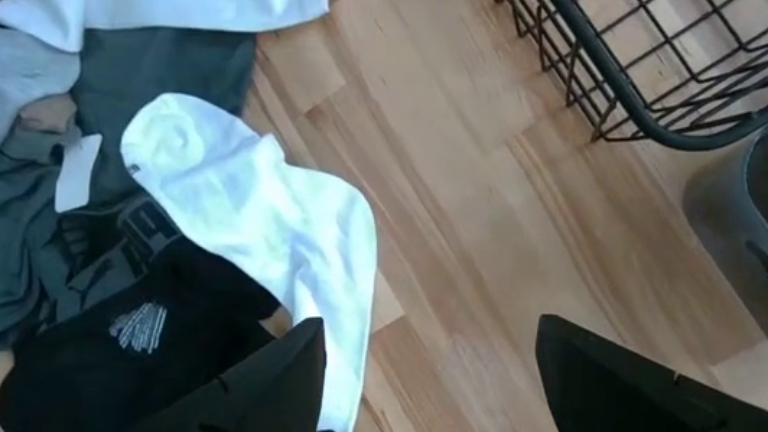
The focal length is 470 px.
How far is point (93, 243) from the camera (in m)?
0.297
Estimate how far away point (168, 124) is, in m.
0.298
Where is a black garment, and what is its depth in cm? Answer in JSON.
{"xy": [140, 340], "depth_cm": 27.8}
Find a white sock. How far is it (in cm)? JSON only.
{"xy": [263, 210], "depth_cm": 27.3}
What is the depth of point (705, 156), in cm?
26.0
